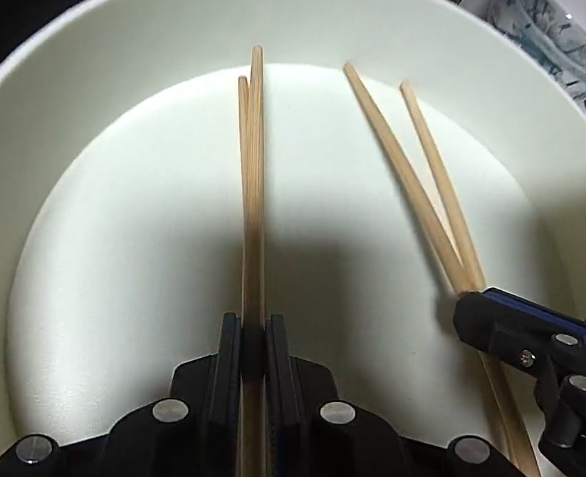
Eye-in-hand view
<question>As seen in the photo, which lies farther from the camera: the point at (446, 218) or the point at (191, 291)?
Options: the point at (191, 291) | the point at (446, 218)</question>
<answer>the point at (446, 218)</answer>
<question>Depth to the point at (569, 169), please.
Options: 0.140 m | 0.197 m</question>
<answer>0.197 m</answer>
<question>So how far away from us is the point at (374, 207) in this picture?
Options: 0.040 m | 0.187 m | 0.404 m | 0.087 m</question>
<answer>0.187 m</answer>
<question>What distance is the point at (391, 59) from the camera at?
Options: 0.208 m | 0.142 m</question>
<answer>0.208 m</answer>
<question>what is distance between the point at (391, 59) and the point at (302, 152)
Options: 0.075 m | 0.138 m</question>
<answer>0.075 m</answer>
